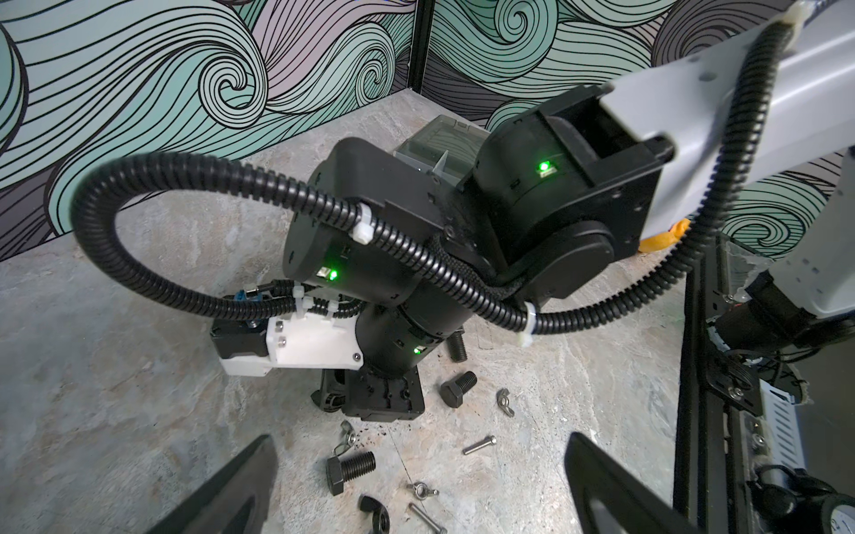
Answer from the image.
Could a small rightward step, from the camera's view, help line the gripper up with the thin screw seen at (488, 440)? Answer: Yes
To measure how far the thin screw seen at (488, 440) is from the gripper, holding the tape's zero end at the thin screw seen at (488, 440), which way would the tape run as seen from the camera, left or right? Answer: Left
